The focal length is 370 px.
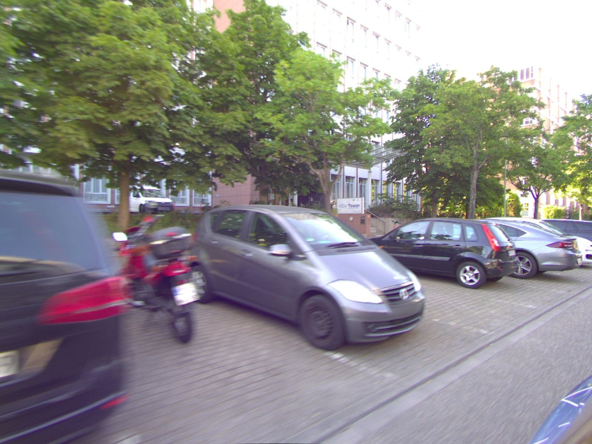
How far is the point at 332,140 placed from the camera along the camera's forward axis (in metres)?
12.9

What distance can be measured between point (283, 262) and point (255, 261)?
0.52 meters

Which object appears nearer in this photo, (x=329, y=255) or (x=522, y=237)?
(x=329, y=255)

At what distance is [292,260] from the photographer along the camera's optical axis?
4.56 m

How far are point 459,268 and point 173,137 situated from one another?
29.1ft

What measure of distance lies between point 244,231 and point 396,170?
23265 millimetres

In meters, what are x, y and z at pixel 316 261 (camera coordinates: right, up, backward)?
(0.23, -0.44, -4.34)

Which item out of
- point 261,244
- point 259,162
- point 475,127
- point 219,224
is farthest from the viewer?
point 475,127

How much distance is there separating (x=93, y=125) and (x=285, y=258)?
8177 millimetres

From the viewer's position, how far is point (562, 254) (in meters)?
9.16

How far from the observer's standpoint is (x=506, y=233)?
8.28m

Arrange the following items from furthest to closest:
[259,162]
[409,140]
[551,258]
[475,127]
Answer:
[409,140] → [475,127] → [259,162] → [551,258]

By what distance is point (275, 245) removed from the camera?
176 inches

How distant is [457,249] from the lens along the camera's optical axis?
325 inches

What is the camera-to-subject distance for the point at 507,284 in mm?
8580

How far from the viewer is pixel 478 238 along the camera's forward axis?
805 centimetres

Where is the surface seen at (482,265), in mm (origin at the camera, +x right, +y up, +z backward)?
(3915, -876, -7947)

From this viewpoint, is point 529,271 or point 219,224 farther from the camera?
point 529,271

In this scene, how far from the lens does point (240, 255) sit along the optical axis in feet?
17.1

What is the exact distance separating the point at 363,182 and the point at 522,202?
1253 inches

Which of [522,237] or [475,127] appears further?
[475,127]

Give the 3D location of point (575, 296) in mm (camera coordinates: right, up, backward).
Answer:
(5537, -1413, -7587)

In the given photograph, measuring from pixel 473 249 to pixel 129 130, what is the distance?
11.0m
